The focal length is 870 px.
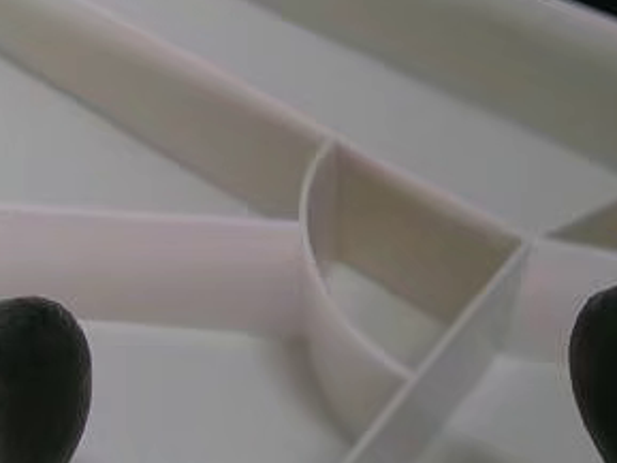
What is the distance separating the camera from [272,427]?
136mm

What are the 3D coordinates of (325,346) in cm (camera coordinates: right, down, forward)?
(0.3, 1.8, 13.6)

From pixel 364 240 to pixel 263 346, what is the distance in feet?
0.09

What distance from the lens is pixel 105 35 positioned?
6.98 inches

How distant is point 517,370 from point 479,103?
6.8 cm

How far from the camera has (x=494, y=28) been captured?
179 millimetres

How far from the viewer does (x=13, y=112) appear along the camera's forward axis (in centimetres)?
18.8

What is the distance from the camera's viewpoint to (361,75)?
194mm

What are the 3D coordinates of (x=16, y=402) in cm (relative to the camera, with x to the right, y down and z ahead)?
(-2.6, 1.5, 7.7)

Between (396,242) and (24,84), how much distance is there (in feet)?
0.32

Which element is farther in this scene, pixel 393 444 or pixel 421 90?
pixel 421 90

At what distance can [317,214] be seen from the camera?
0.15 meters

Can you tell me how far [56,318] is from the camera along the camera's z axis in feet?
0.31

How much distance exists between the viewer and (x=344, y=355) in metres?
0.13

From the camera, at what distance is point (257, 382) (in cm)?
14.2

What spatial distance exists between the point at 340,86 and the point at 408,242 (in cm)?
5.5

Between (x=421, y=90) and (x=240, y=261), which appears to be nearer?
(x=240, y=261)

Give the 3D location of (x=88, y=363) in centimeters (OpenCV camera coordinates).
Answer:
(-2.6, 1.6, 10.1)

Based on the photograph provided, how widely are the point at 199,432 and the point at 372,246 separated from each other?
0.04 m

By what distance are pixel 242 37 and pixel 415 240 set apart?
80mm

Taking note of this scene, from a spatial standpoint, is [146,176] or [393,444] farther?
[146,176]
